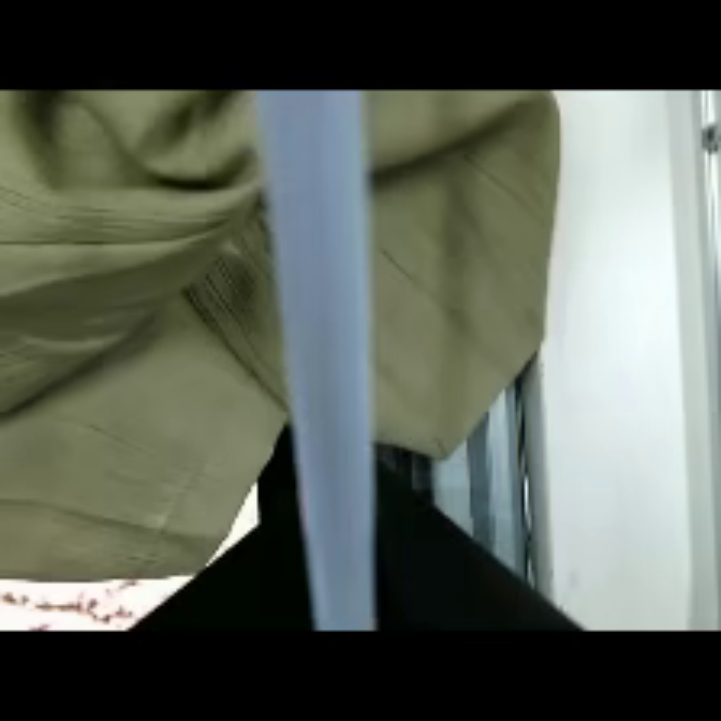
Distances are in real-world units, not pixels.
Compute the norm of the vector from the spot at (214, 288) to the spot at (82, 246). 2.2 inches.
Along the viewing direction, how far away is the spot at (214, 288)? 9.6 inches.
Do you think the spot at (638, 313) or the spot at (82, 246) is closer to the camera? The spot at (82, 246).
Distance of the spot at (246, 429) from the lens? 9.3 inches.
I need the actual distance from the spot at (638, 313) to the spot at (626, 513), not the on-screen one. 3.0 inches.
